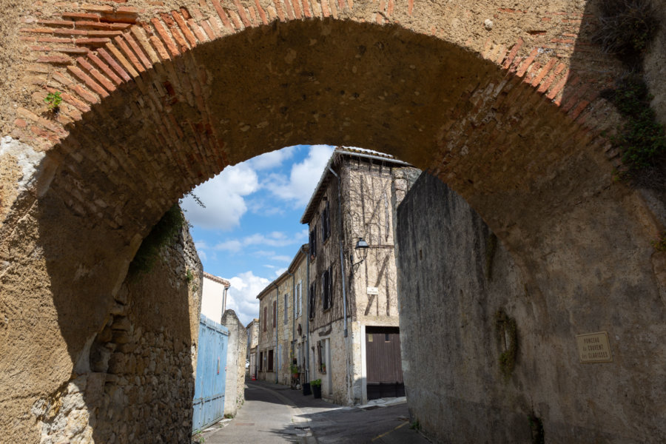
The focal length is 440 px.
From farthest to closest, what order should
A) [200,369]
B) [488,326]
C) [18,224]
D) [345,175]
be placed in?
[345,175]
[200,369]
[488,326]
[18,224]

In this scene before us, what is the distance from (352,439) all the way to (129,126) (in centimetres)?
666

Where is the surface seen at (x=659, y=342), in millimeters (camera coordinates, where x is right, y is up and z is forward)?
(2092, -775, 2797)

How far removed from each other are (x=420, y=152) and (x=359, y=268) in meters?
10.3

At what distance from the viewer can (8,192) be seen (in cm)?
236

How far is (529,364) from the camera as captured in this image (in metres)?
4.26

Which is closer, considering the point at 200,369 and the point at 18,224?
the point at 18,224

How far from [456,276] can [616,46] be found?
3.51 m

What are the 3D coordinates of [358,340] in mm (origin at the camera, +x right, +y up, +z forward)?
(785, -3631, 13438)

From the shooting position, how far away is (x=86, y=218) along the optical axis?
2.98m

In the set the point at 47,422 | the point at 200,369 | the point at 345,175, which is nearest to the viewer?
the point at 47,422

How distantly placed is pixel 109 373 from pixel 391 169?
12948mm

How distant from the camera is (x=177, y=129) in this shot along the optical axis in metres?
3.26

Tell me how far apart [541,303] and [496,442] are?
190 cm

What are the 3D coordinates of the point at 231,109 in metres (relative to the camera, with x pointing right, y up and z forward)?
(-0.81, 0.89, 3.46)

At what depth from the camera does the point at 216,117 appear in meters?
3.45

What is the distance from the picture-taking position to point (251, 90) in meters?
3.38

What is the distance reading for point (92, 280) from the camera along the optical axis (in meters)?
3.22

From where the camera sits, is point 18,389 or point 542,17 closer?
point 18,389

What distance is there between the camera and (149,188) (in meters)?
3.46

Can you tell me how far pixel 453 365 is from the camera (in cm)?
613

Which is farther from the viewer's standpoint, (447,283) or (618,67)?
(447,283)

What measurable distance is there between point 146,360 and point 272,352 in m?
24.1
